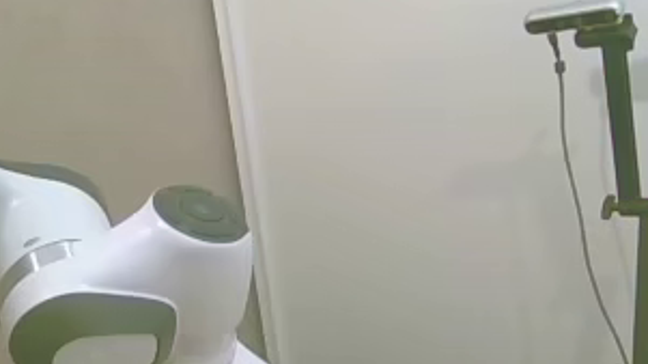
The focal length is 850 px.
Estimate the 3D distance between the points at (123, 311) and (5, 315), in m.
0.081
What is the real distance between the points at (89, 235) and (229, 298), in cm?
10.7
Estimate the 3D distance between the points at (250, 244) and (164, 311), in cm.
7.8
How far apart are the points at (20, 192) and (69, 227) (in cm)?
5.2
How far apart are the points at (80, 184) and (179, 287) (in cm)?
13.4
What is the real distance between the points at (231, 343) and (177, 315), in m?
0.078
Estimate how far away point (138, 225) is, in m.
0.570
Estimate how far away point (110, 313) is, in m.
0.550
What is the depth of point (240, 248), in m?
0.584
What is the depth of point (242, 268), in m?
0.595
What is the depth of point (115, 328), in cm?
54.9
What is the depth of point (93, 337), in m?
0.548
